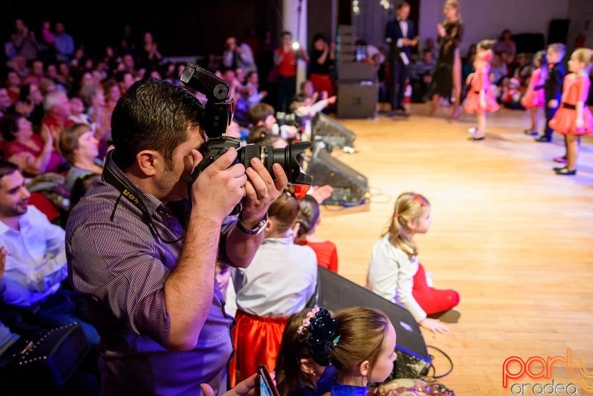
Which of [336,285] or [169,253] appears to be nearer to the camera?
[169,253]

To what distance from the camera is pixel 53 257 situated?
2.61 meters

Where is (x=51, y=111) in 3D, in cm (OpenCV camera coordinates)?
(-222, -78, 462)

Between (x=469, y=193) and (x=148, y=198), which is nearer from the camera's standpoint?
(x=148, y=198)

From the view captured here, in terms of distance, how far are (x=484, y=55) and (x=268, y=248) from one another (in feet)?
17.3

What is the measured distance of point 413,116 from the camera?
8.20 meters

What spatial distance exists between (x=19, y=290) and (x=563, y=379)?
2469 millimetres

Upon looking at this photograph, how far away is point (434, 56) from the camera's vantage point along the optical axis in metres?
10.4

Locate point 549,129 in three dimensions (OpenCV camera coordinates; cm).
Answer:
(307, -83, 634)

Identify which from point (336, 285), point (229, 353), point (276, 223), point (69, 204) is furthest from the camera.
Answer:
point (69, 204)

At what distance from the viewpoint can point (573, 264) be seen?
337 cm

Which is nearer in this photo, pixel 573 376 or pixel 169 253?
pixel 169 253

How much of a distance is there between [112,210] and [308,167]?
10.8 feet

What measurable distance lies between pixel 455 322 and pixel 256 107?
2724 millimetres

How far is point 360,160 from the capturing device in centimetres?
577

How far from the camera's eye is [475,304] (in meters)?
2.93

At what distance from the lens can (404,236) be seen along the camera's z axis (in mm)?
2654

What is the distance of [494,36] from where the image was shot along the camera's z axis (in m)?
11.3

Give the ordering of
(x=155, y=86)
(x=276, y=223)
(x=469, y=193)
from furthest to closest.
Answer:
1. (x=469, y=193)
2. (x=276, y=223)
3. (x=155, y=86)

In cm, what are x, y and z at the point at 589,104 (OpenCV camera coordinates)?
(502, -160, 895)

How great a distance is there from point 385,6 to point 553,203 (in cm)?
831

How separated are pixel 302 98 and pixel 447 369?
403 centimetres

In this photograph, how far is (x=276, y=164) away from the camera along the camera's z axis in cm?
114
